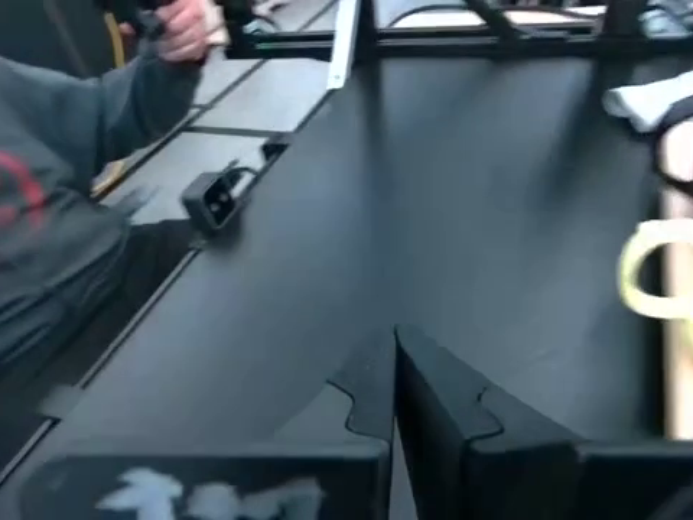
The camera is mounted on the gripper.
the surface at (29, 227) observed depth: 64.7 centimetres
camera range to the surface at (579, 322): 33.2 centimetres
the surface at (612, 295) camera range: 34.5 centimetres
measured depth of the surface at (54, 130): 74.8 centimetres
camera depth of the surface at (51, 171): 69.4 centimetres
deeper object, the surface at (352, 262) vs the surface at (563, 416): the surface at (352, 262)
